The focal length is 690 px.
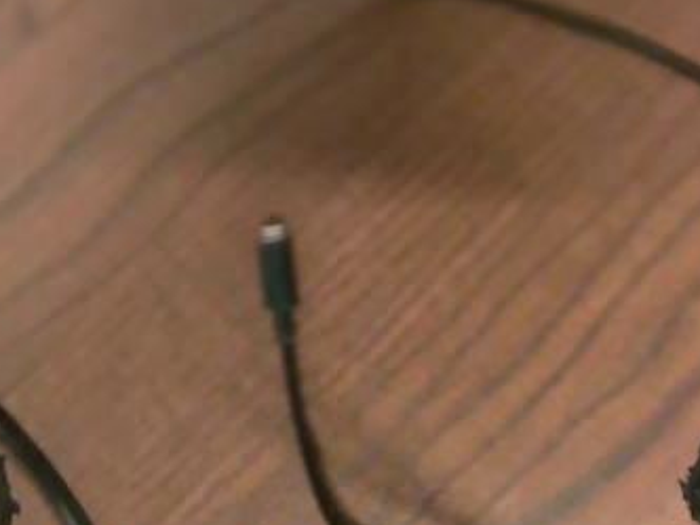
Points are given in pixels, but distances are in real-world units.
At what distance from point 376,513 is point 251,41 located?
0.17 m

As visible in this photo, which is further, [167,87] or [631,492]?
[167,87]

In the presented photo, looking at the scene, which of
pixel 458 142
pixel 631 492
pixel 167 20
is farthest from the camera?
pixel 167 20

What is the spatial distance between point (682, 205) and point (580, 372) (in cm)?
6.0

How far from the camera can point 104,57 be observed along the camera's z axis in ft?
0.82

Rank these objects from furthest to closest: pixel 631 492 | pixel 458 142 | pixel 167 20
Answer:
pixel 167 20
pixel 458 142
pixel 631 492

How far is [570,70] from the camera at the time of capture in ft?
0.73

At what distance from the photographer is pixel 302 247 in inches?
9.04

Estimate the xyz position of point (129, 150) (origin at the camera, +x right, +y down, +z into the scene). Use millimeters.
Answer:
(-80, -40, 244)

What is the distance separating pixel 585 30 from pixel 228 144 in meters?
0.12

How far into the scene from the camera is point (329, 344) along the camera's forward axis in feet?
0.73

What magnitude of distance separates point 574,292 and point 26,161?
19.9 cm

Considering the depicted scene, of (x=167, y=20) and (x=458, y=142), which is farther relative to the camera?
(x=167, y=20)

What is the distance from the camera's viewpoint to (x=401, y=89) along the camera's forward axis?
0.23 metres

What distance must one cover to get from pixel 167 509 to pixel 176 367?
0.152 ft

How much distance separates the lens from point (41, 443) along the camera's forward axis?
0.768 ft

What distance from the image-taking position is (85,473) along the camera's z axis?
0.23 metres

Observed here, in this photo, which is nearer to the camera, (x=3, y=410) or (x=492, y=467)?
(x=492, y=467)

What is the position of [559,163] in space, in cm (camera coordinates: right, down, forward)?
(6.7, -3.2, 22.0)

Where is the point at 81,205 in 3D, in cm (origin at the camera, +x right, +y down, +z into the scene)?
(-9.7, -2.1, 24.4)

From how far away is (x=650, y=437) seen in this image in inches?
8.09

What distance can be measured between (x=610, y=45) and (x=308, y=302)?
129 mm

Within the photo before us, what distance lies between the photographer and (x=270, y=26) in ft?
0.80
